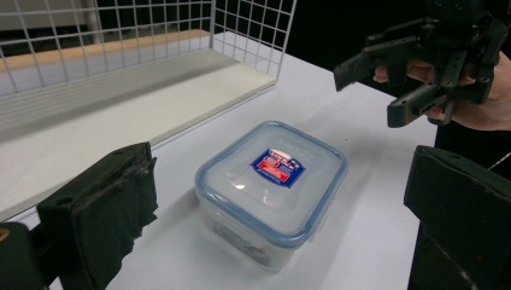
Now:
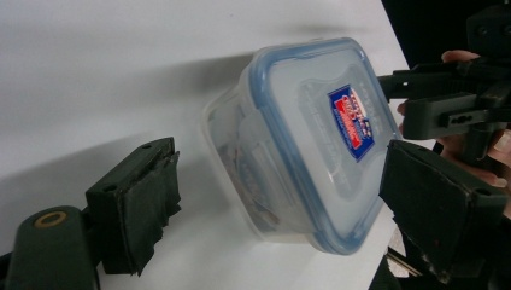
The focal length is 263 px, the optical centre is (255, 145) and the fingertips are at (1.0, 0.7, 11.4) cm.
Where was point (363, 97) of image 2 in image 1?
[285, 148]
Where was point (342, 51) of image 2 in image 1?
[259, 133]
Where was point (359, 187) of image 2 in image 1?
[298, 200]
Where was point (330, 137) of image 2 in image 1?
[259, 185]
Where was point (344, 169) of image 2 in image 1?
[278, 198]
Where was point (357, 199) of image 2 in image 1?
[297, 208]
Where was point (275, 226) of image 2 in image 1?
[266, 255]
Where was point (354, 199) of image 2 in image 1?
[295, 208]
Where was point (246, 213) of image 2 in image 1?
[250, 259]
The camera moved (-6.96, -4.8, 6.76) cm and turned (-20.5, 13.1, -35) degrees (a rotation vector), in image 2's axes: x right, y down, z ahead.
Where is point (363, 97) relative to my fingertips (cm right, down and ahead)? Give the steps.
In image 1: (285, 148)
Lens distortion: small
Corrected for the turn = (285, 148) rotated by (20.5, -13.1, 35) degrees = (250, 55)
Shift in x = 250 - 363 = -113 px
Pixels from centre = 250 - 255 = -5 px
Depth = (focal length · move right - pixels from centre · move ahead) / shift = (263 · (-6.96) - (-5) · 6.76) / (-113) = (-1830.48 - (-33.8)) / (-113) = -1796.68 / (-113) = 15.9 cm
Right of the camera = (x - centre x) · depth / focal length = (363 - 255) · 15.9 / 263 = 6.5 cm
Down from the camera = (y - centre y) · depth / focal length = (97 - 145) · 15.9 / 263 = -2.9 cm
Offset = (right, down, depth) - fingertips = (6.5, -2.9, 15.9) - (1.0, 0.7, 11.4) = (5.5, -3.6, 4.5) cm
Between the fingers? no
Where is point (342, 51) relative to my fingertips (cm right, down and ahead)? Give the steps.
In image 1: (259, 133)
Lens distortion: small
Corrected for the turn = (259, 133) rotated by (20.5, -13.1, 35) degrees = (236, 23)
Shift in x = 236 - 342 = -106 px
Pixels from centre = 236 - 255 = -19 px
Depth = (focal length · move right - pixels from centre · move ahead) / shift = (263 · (-6.96) - (-19) · 6.76) / (-106) = (-1830.48 - (-128.44)) / (-106) = -1702.04 / (-106) = 16.1 cm
Right of the camera = (x - centre x) · depth / focal length = (342 - 255) · 16.1 / 263 = 5.3 cm
Down from the camera = (y - centre y) · depth / focal length = (51 - 145) · 16.1 / 263 = -5.8 cm
Offset = (right, down, depth) - fingertips = (5.3, -5.8, 16.1) - (1.0, 0.7, 11.4) = (4.3, -6.5, 4.7) cm
Between the fingers? no
